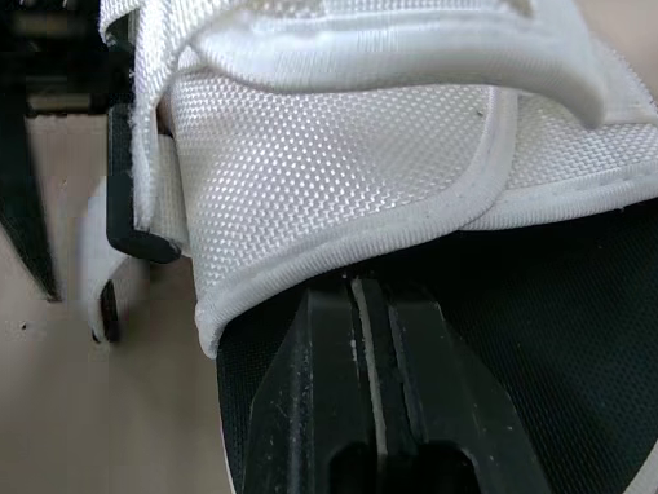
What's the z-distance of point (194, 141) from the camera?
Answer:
~102 mm
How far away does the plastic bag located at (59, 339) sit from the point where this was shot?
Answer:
This photo doesn't show any plastic bag.
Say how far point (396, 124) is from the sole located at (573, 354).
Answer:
~51 mm
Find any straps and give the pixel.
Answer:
(353, 148)
